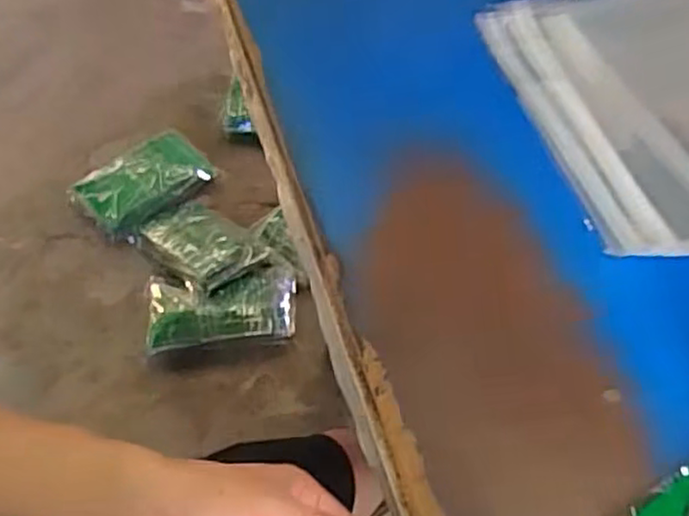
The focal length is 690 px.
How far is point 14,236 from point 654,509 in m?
1.302

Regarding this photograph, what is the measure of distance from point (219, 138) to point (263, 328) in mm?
556

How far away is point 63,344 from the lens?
1291 mm

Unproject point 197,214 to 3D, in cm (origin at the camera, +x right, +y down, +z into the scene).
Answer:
(-29.2, -8.7, 136.2)

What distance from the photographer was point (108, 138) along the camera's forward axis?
1519 mm

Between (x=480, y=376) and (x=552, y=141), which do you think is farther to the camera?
(x=552, y=141)

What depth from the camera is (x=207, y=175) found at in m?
1.465

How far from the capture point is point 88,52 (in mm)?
1882

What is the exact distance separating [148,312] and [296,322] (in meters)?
0.274

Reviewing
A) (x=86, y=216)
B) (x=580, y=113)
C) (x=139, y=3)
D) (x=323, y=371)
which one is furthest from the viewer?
(x=139, y=3)

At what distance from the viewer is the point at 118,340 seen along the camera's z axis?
126.8 cm

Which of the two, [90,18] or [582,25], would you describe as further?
[90,18]

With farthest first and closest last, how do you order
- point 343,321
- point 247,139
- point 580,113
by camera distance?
1. point 247,139
2. point 580,113
3. point 343,321

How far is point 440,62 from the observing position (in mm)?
750

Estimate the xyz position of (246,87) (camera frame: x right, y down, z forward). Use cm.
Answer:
(-9.3, -16.3, 65.5)

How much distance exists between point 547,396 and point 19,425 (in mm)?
355

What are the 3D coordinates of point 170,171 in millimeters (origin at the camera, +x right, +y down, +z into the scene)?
(-367, -183, 1446)

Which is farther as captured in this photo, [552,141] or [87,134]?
[87,134]

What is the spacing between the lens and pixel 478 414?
0.483 meters

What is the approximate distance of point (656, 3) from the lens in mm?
720

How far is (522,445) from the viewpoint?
0.469 metres

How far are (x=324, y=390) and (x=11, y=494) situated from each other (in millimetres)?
855

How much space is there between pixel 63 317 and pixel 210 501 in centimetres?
102.2
